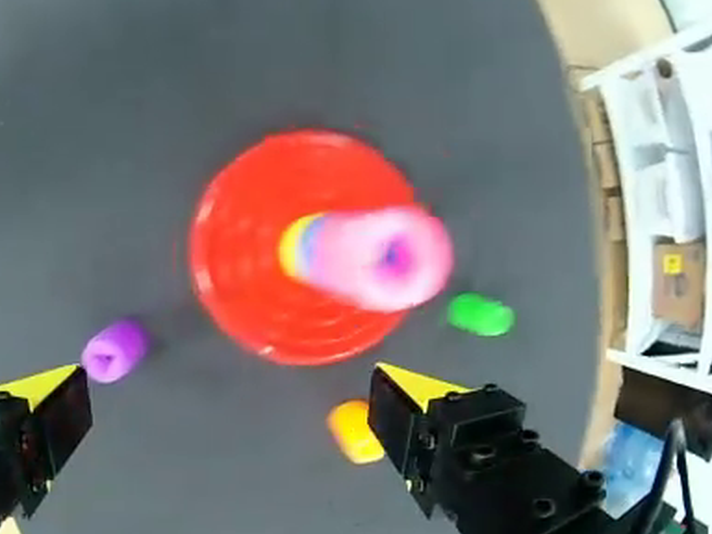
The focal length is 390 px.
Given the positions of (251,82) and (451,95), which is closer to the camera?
(251,82)

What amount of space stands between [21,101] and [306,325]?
30.0 cm

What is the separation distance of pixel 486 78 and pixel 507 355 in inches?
10.03

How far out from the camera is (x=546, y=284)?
36.0 cm

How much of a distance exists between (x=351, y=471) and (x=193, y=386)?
0.158m

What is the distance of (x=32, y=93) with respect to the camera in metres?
0.216

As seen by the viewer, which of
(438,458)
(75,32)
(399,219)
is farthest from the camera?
(75,32)

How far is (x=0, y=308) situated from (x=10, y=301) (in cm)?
1.3

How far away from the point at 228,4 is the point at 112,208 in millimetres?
196

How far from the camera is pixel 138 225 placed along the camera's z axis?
0.253m

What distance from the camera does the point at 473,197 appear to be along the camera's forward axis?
1.079ft

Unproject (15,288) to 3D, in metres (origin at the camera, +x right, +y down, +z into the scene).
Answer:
(-0.265, 0.024, 0.225)

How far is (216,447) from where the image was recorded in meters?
0.281

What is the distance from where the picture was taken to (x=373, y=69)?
29.7 centimetres

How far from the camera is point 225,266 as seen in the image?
0.252m

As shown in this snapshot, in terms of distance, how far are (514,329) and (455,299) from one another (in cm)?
7.8

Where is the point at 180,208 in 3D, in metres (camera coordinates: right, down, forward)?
(-0.126, -0.042, 0.261)

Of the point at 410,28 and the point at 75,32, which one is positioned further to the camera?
the point at 410,28

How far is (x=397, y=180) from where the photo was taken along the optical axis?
0.938 ft

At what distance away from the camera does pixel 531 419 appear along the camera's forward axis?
371 mm

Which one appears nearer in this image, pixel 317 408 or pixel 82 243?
pixel 82 243

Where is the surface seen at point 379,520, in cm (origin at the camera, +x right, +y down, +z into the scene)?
(4.1, 24.7, 33.0)

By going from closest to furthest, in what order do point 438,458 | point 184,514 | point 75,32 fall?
point 438,458 < point 75,32 < point 184,514
